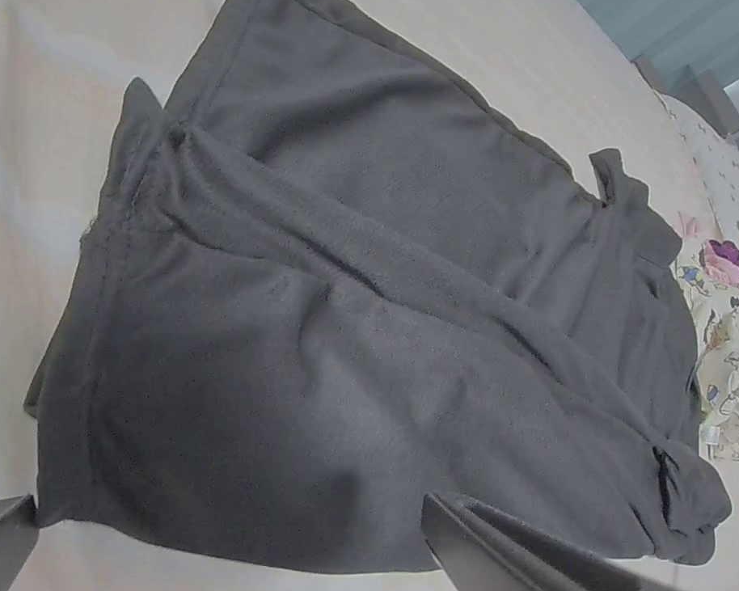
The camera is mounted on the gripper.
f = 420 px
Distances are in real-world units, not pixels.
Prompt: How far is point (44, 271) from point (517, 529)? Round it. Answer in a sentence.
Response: I'd say 14 centimetres.

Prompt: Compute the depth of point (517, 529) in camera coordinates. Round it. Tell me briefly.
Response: Roughly 8 centimetres from the viewpoint.

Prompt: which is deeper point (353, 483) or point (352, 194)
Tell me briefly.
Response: Point (352, 194), by depth.

